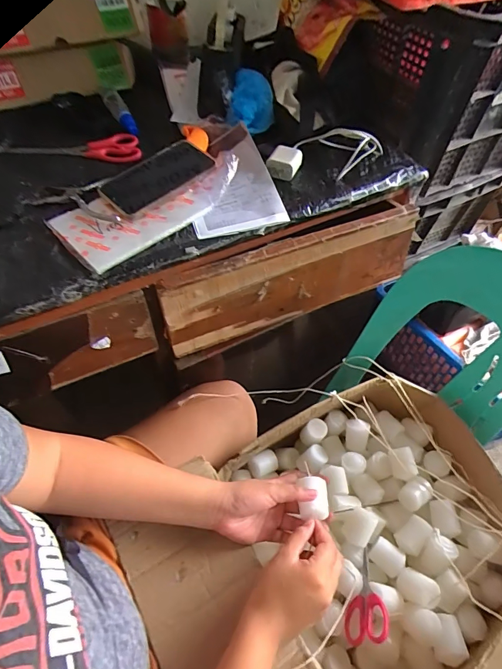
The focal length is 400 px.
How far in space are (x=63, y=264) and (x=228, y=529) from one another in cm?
36.7

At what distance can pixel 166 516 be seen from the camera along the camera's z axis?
46.6 centimetres

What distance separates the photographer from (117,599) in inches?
16.34

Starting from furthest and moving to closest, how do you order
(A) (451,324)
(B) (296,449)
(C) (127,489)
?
1. (A) (451,324)
2. (B) (296,449)
3. (C) (127,489)

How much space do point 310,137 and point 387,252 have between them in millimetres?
216

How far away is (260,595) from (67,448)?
0.844 ft

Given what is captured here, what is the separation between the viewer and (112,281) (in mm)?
478

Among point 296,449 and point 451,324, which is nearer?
point 296,449

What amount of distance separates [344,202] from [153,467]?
1.474 feet

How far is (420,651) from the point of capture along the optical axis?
1.605 feet

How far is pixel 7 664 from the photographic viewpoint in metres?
0.234

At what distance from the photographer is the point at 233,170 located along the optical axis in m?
0.562

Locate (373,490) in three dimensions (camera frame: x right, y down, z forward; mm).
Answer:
(184, 235, 599)

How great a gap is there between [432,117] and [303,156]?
25.1cm

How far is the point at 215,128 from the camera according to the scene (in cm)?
63.4

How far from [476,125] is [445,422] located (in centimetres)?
53.4

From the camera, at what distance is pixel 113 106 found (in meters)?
0.667

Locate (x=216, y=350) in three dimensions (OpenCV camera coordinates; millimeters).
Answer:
(-54, 25, 637)

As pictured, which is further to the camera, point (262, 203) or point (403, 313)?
point (403, 313)

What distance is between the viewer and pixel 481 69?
2.034 ft

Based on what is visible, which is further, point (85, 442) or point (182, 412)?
point (182, 412)

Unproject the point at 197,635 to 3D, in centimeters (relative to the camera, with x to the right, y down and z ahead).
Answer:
(-5.8, 33.0, 43.6)

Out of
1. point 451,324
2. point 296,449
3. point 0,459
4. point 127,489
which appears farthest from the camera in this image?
point 451,324
